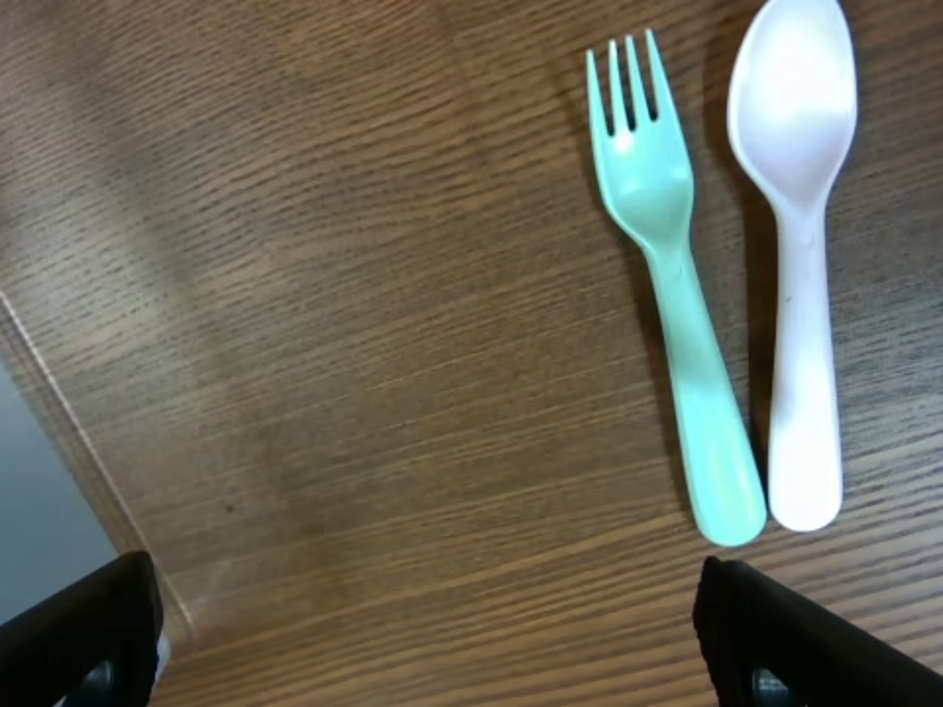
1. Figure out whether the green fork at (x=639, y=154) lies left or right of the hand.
Right
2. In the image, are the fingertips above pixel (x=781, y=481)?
No
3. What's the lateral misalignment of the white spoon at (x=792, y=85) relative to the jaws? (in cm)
Right by 9.1 centimeters
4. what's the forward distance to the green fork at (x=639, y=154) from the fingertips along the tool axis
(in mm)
113 millimeters
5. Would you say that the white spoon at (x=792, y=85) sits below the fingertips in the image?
No
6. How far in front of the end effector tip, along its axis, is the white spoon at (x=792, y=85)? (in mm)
110 millimeters
